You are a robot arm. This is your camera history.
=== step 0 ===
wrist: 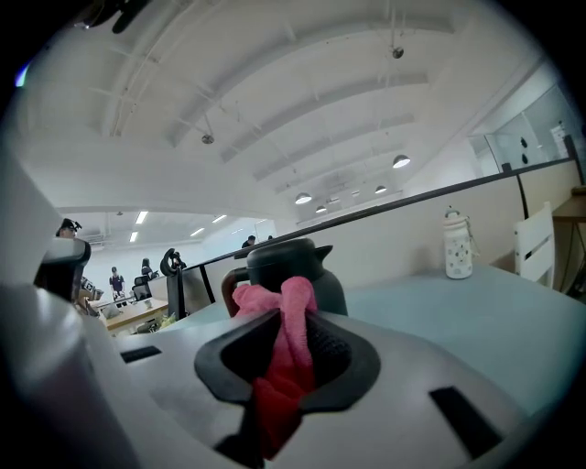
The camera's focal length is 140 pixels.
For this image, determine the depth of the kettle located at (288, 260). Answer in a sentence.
Looking through the camera, the kettle located at (288, 260) is about 0.14m away.
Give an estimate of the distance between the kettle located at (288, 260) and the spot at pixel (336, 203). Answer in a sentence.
Between the kettle located at (288, 260) and the spot at pixel (336, 203), the distance is 6.74m.
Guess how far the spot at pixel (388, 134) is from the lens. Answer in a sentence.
The spot at pixel (388, 134) appears at a camera distance of 3.25m.
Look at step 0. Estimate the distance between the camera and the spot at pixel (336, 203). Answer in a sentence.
The spot at pixel (336, 203) sits 6.32m from the camera.
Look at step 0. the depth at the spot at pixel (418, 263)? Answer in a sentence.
The spot at pixel (418, 263) lies at roughly 0.37m from the camera.
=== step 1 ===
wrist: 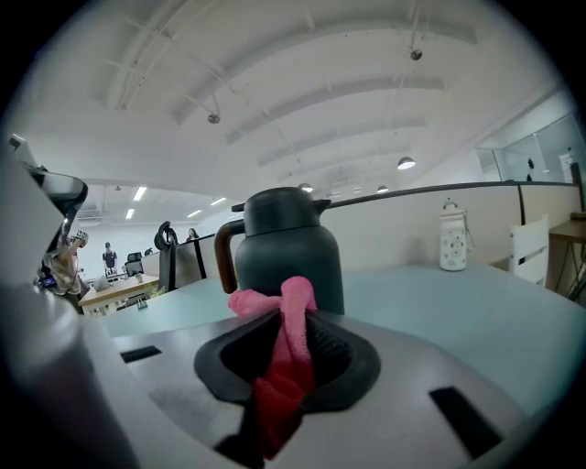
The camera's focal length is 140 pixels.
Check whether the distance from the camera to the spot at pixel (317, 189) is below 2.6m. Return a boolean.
false
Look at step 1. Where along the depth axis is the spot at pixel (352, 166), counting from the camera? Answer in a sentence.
Judging by eye, the spot at pixel (352, 166) is 4.92m from the camera.
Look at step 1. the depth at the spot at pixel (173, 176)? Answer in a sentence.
The spot at pixel (173, 176) sits 2.03m from the camera.
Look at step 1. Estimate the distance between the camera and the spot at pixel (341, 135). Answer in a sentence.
The camera sees the spot at pixel (341, 135) at a depth of 3.38m.
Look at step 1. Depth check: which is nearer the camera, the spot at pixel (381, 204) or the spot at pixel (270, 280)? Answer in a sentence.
Between the spot at pixel (381, 204) and the spot at pixel (270, 280), the one that comes first in depth is the spot at pixel (270, 280).
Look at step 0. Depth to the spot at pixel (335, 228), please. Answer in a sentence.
The camera sees the spot at pixel (335, 228) at a depth of 0.47m.
